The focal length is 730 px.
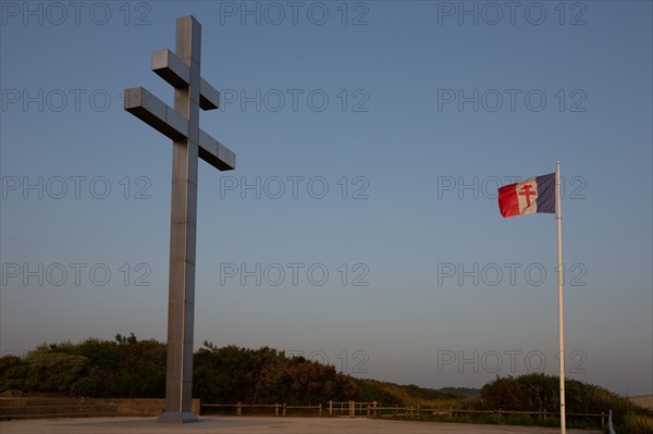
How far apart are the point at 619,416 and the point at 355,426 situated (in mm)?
11129

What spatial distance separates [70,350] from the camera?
4147 centimetres

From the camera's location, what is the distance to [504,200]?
1958 cm

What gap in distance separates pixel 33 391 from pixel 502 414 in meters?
21.7

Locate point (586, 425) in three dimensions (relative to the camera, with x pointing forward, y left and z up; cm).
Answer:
(2733, -977, -787)

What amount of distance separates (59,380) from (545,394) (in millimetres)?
22121

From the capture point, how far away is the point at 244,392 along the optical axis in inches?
1631

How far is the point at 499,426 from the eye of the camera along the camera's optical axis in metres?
26.2

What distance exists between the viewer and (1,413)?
24.6 meters

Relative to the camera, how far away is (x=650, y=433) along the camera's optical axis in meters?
22.2

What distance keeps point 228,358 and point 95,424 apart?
71.6ft

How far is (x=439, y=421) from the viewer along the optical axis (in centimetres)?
3014

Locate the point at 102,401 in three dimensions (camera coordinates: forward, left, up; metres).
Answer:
(30.00, 9.25, -7.65)

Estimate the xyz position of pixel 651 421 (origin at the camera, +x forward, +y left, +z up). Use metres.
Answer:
(24.28, -10.87, -6.85)

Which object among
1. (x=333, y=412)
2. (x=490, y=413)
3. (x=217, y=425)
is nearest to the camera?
(x=217, y=425)

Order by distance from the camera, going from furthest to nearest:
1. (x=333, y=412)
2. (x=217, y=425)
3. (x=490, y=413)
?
(x=333, y=412), (x=490, y=413), (x=217, y=425)

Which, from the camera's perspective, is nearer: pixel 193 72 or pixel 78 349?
pixel 193 72

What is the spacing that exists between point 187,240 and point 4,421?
28.6 ft

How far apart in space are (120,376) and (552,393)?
68.4ft

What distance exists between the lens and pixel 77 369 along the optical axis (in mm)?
34875

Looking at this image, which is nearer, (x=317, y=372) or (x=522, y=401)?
(x=522, y=401)

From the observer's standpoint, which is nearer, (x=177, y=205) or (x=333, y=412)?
(x=177, y=205)

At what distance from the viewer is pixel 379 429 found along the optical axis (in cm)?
2305
